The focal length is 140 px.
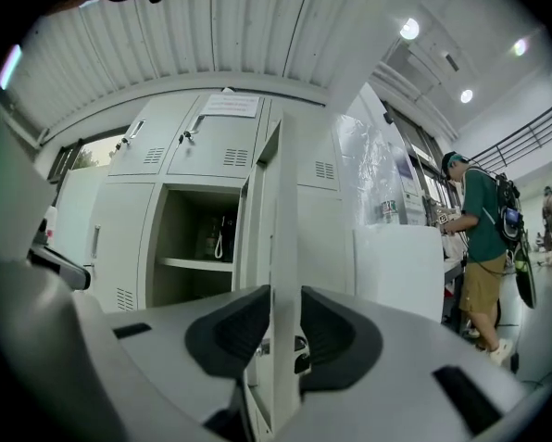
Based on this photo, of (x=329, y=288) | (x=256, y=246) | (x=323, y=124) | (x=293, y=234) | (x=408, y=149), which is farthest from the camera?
(x=408, y=149)

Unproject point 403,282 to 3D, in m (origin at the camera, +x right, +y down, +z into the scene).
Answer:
(0.389, 0.192, 0.315)

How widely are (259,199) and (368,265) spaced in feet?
1.153

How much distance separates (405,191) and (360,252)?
4.561 ft

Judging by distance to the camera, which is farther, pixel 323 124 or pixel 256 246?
pixel 323 124

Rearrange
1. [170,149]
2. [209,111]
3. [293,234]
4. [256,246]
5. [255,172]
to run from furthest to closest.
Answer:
1. [209,111]
2. [170,149]
3. [255,172]
4. [256,246]
5. [293,234]

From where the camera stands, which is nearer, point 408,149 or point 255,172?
point 255,172

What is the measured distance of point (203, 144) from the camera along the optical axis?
397mm

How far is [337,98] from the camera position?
3.518 ft

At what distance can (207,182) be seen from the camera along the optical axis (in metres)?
0.369

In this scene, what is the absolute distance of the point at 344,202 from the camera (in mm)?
416

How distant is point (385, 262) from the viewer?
0.323 metres

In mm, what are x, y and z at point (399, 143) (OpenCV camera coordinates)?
(1647, -1055, 1331)

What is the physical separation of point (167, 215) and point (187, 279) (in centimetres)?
32.3

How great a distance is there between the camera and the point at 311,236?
37.2 cm

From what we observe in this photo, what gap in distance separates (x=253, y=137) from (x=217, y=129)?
0.134 meters

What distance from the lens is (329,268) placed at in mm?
356

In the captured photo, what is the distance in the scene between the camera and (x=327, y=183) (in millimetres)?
424

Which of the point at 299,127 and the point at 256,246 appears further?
the point at 299,127

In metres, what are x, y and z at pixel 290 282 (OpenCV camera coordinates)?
(0.012, 0.053, 0.115)

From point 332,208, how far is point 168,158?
1.777 feet

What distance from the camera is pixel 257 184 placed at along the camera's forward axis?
22.9 cm

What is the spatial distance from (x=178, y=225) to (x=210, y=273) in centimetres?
30.1
